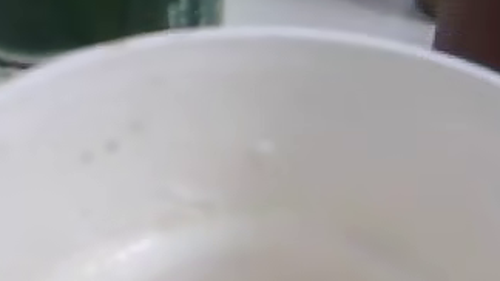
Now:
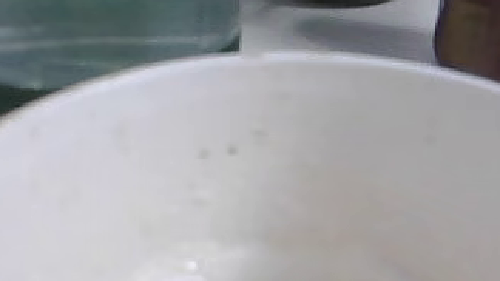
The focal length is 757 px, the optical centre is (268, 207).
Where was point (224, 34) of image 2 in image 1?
out of view
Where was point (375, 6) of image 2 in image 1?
out of view
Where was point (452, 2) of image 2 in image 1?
out of view
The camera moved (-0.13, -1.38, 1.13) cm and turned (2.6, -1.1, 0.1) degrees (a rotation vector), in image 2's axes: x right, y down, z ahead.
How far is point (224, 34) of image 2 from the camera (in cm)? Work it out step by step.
Match in image 1: out of view, so can't triangulate
Estimated depth ~ 13.4 cm
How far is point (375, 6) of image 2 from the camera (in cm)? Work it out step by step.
Match in image 1: out of view, so can't triangulate
Estimated depth ~ 37.4 cm
